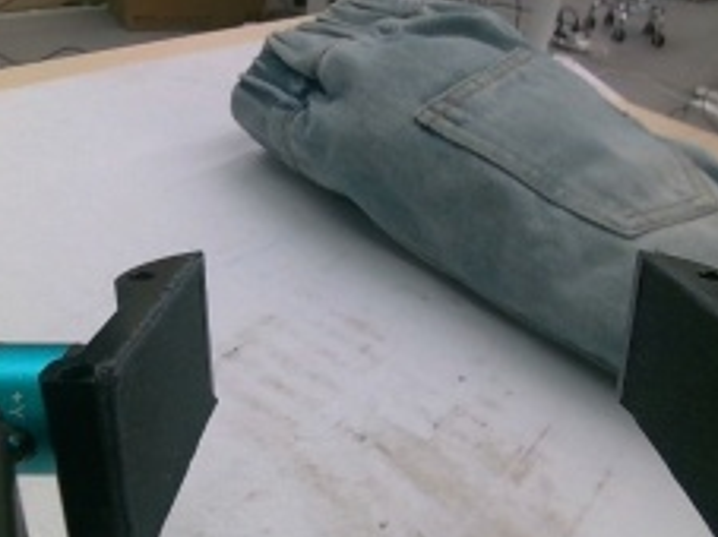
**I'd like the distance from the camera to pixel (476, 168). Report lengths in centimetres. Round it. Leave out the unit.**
27

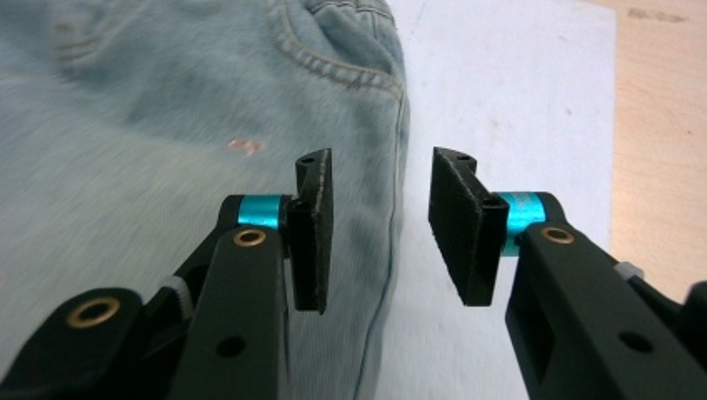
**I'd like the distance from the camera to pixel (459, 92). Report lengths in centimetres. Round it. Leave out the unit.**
21

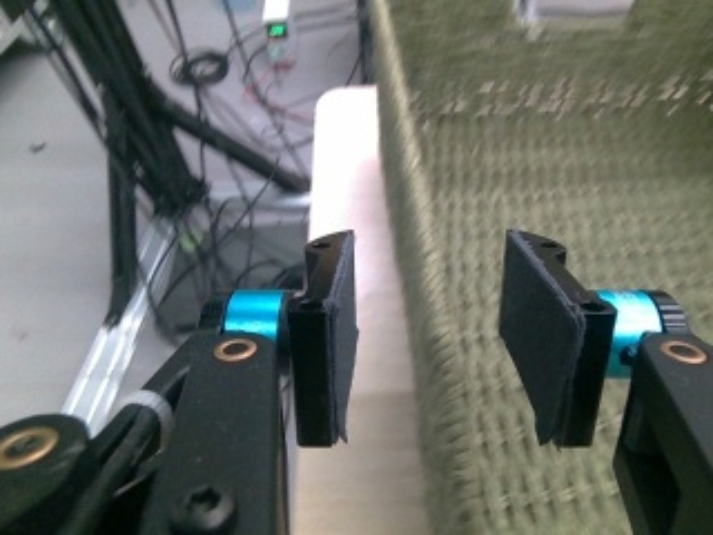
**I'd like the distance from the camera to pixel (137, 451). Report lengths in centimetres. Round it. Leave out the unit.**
6

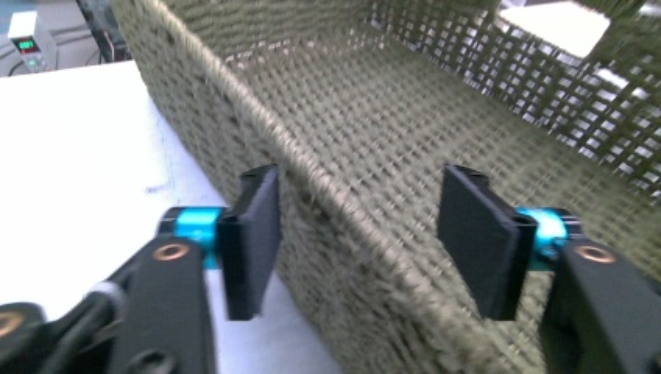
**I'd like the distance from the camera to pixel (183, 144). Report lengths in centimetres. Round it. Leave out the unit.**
25

